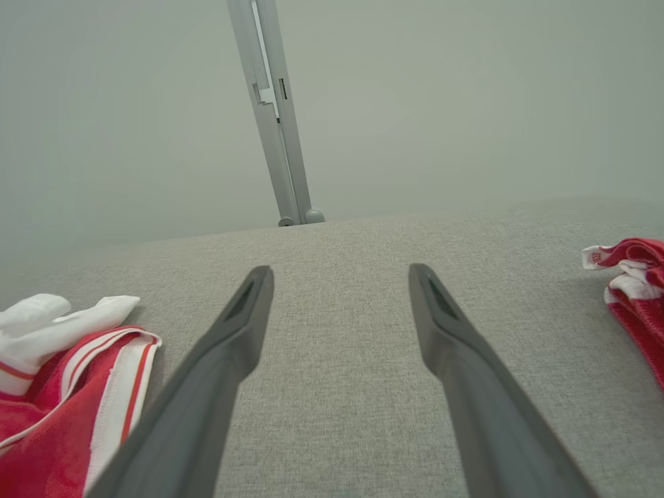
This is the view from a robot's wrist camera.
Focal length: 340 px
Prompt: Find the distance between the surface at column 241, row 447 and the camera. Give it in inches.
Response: 7.3in

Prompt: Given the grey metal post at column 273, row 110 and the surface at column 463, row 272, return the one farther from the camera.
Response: the grey metal post at column 273, row 110

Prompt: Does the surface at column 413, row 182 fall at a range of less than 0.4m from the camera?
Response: no

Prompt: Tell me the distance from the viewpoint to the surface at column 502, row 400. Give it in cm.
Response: 6.6cm

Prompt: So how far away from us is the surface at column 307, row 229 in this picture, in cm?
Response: 40.3cm

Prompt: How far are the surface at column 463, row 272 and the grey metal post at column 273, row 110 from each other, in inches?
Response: 19.0in

